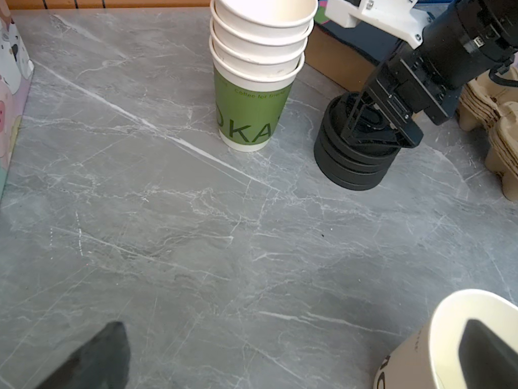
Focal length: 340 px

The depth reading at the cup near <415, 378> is eight inches.
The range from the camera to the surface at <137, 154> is fourteen inches.
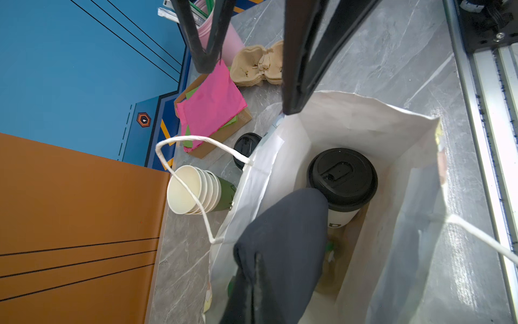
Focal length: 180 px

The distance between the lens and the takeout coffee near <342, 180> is nine inches.
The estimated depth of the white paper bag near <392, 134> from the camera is seven inches.
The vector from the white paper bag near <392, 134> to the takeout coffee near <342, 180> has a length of three inches.
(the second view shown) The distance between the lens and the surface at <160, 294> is twenty inches.
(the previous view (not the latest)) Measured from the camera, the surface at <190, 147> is fifteen inches away.
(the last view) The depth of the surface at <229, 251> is seven inches.
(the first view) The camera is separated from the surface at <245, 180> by fourteen inches.
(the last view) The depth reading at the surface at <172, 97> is twenty-six inches.
